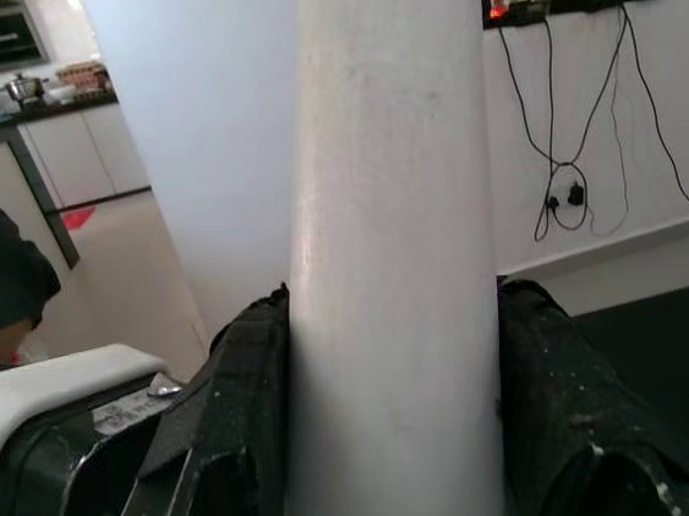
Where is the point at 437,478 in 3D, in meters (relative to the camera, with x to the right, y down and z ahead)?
(0.014, 0.032, 0.073)

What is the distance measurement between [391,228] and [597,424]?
0.04 m

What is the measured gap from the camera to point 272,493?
68mm

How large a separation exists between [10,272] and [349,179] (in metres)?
1.02

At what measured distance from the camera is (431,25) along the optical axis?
7.9 centimetres

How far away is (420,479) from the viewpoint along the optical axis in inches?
2.86

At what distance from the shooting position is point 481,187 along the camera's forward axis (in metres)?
0.08

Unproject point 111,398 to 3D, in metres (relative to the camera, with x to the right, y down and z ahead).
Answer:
(-0.058, 0.035, 0.124)

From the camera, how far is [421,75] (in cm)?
7.8

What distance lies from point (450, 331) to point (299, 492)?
0.111ft

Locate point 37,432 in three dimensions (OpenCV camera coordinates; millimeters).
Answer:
(-68, 39, 110)

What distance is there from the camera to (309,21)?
0.09 m

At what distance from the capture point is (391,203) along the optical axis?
0.08 metres

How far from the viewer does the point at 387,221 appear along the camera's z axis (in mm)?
75

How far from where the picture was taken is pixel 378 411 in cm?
7.3

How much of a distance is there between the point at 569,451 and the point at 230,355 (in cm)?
4.6

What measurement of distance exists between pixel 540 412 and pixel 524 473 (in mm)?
11

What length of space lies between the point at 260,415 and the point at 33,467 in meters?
0.07
